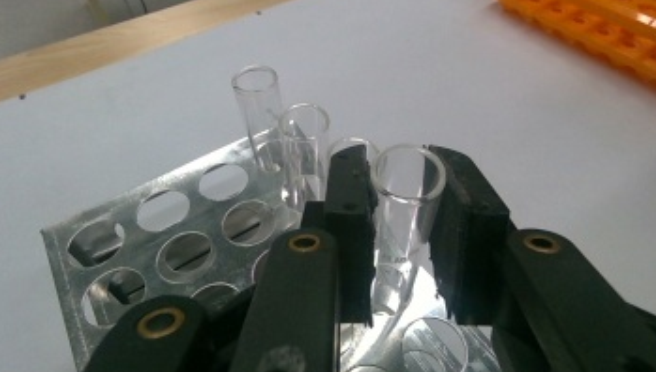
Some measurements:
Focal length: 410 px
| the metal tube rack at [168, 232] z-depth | 14 centimetres. |
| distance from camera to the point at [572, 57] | 32 centimetres. |
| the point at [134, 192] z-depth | 16 centimetres. |
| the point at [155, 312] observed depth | 6 centimetres. |
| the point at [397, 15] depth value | 37 centimetres. |
